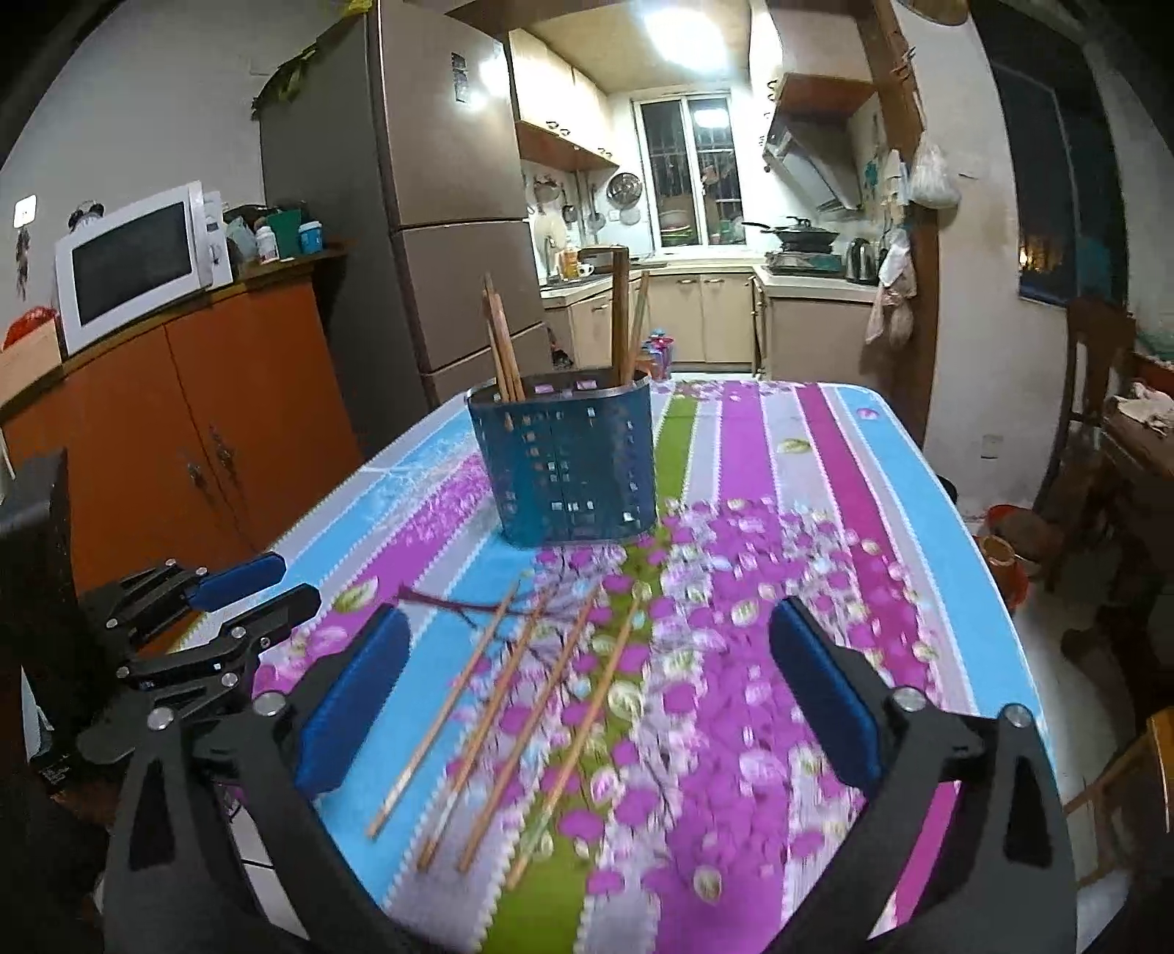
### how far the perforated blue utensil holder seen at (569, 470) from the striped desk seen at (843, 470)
Approximately 311 mm.

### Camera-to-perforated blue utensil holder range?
364 mm, roughly.

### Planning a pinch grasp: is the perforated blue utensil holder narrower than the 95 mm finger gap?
no

